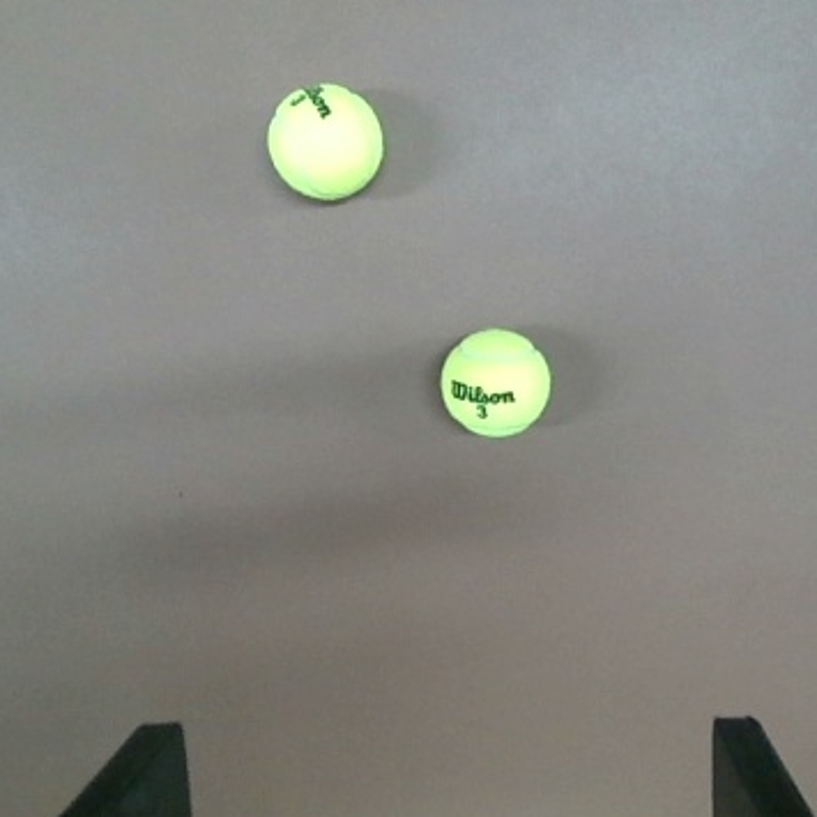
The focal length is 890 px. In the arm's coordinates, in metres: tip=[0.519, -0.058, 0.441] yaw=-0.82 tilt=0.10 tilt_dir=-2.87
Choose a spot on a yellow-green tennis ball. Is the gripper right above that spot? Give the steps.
Yellow-green tennis ball: pixel (495, 373)
Spot straight below the gripper: (513, 381)
Gap right in the picture ≈ -0.010 m
Gap up in the picture ≈ 0.005 m
Picture right, in the arm's axes = (cos(yaw), sin(yaw)) = (cos(-0.82), sin(-0.82)) = (0.682, -0.731)
Picture up, in the arm's axes = (-sin(yaw), cos(yaw)) = (0.731, 0.682)
Move = gap right · picture right + gap up · picture up = -0.010 · (0.682, -0.731) + 0.005 · (0.731, 0.682) = (-0.003, 0.011) m
Target = tip + move = (0.519, -0.058) + (-0.003, 0.011) = (0.516, -0.047) m
Distance to move = √((-0.003)² + 0.011²) = 0.011 m
Lined up (within 0.02 m)? 0.011 < 0.02, so yes
